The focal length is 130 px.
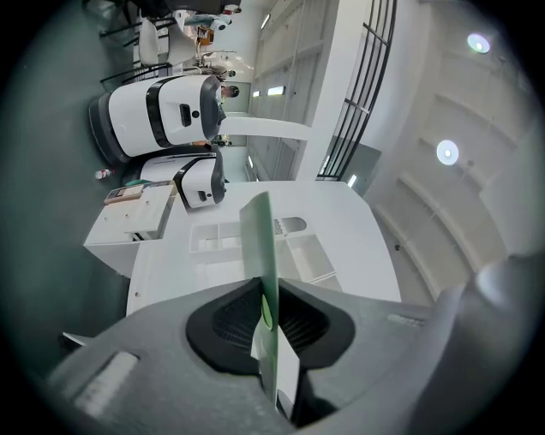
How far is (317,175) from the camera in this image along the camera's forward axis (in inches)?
109.88

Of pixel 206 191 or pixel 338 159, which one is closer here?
pixel 206 191

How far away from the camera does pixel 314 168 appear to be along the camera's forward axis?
7.980ft

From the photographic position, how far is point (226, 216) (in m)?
1.614

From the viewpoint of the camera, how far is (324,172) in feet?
9.392

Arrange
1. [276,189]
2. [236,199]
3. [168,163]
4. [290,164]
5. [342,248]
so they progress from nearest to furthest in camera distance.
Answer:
[168,163] < [342,248] < [236,199] < [276,189] < [290,164]

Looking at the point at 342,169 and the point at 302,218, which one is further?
the point at 342,169

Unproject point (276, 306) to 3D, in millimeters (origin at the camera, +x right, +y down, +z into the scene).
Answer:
(3, 72, 92)

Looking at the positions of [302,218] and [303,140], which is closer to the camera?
[302,218]

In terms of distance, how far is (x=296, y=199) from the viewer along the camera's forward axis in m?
2.082

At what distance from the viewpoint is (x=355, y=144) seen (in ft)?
8.113

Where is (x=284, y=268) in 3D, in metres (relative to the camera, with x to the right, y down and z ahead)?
(0.124, 0.512, 1.241)

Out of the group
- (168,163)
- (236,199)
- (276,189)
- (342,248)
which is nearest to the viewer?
(168,163)

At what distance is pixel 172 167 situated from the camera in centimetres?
107.5

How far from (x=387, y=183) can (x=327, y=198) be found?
2.798 m

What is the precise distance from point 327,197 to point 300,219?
1249mm

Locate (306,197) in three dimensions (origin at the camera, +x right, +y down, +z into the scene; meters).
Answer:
(0.585, -0.349, 2.180)

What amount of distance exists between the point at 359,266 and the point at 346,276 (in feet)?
0.877

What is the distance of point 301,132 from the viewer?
5.969 feet

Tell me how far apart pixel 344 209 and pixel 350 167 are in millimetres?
1729

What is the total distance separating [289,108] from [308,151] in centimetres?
119.4

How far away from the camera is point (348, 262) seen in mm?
1381

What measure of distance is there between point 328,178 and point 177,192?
119.91 inches
